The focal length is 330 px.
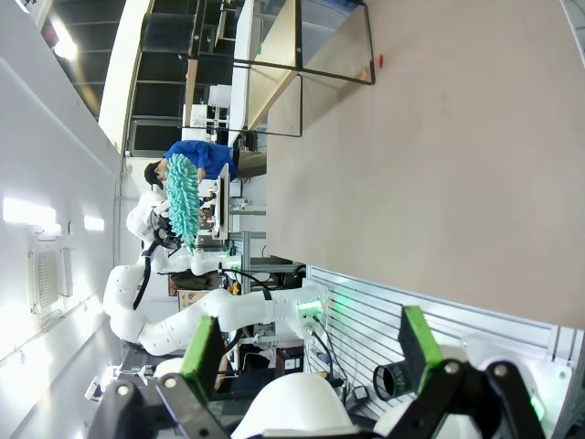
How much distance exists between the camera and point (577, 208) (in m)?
0.233

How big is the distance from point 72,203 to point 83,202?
42.6 centimetres

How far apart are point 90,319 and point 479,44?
464.6 cm

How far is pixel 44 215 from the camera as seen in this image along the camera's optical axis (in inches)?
95.68

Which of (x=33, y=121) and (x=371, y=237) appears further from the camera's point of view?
(x=33, y=121)

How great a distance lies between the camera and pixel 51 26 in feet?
12.138

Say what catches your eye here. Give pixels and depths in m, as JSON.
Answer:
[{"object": "shelf", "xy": [275, 79], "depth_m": 0.656}]

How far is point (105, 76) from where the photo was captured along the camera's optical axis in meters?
4.767

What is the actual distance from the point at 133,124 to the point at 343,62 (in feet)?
18.710

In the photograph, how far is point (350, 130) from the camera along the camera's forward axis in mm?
675

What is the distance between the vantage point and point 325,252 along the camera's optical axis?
0.792m

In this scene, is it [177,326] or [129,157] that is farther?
[129,157]

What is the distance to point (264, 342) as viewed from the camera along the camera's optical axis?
2.537 meters

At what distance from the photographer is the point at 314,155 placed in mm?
862

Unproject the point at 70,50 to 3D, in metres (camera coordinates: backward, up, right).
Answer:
(-4.349, 3.146, -3.992)

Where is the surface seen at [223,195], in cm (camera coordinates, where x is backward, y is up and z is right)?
(-243.7, 23.1, -52.4)

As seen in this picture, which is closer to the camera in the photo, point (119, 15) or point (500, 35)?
point (500, 35)

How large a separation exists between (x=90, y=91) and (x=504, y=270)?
6.329 m
